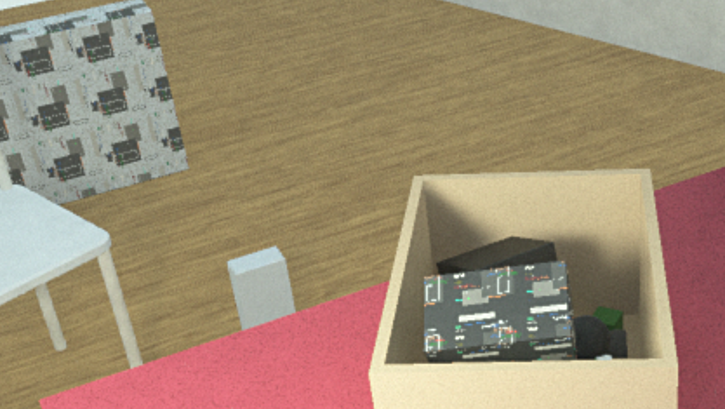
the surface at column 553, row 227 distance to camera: 1.43 metres
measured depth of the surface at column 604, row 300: 1.47 metres
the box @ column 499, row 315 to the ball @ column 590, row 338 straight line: 0.18 metres
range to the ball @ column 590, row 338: 1.29 metres
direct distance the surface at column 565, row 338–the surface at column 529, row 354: 0.05 metres
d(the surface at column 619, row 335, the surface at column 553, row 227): 0.17 metres
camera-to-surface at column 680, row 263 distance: 1.57 metres
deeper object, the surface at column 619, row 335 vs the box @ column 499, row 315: The surface at column 619, row 335
